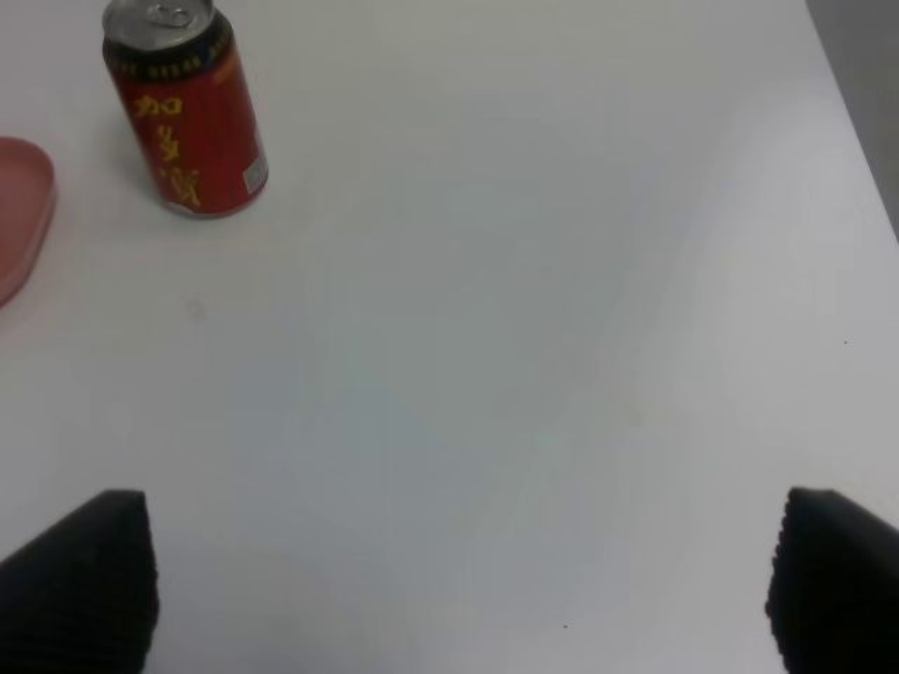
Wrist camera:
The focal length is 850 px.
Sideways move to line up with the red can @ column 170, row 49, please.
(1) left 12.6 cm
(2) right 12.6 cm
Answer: (1)
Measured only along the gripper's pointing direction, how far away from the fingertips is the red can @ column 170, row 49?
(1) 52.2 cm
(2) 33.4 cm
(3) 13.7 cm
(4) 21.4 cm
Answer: (2)
